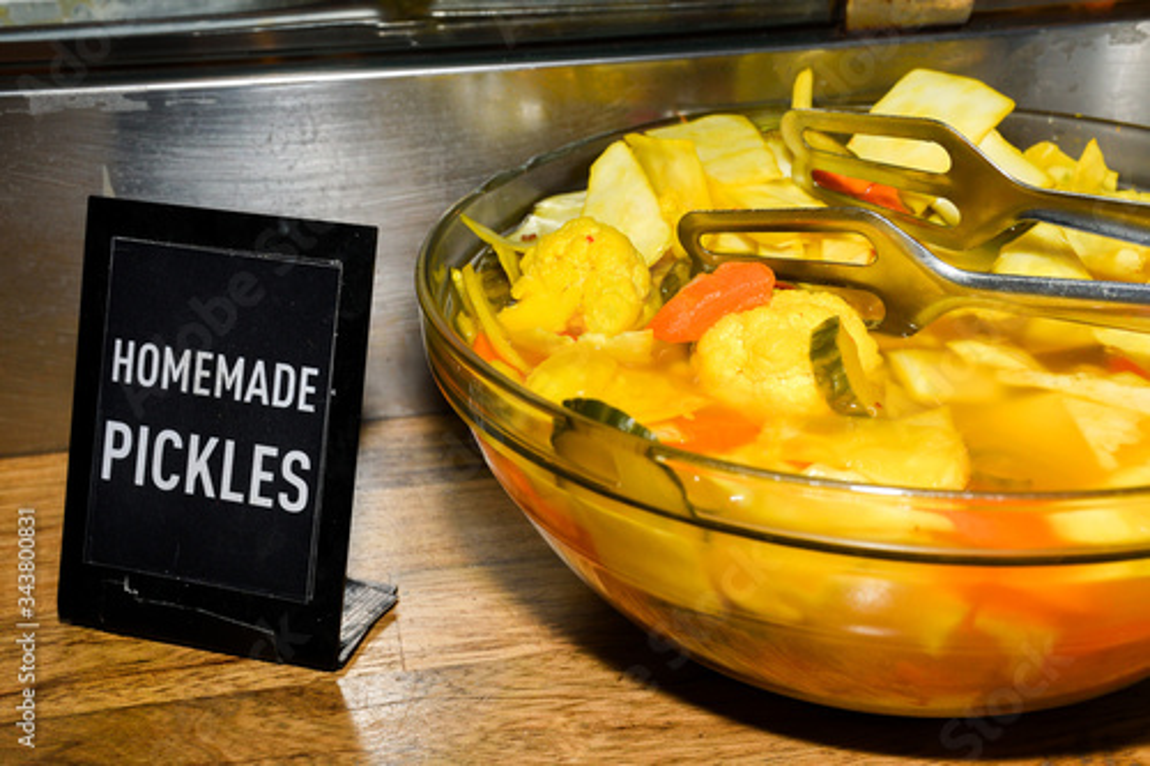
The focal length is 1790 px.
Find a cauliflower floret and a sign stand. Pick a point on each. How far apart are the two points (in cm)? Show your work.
Cauliflower floret: pixel (776, 353), depth ≈ 54.0 cm
Sign stand: pixel (217, 433), depth ≈ 58.6 cm
Difference across the image ≈ 18.0 cm
Depth difference = 58.6 − 54.0 = 4.6 cm
Total distance = √(difference across the image² + depth difference²) = √(18.0² + 4.6²) = 18.6 cm
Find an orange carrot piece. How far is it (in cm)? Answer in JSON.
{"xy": [714, 300], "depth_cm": 57.2}
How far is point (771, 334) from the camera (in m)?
0.544
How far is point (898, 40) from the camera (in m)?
0.724
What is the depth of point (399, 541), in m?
0.665
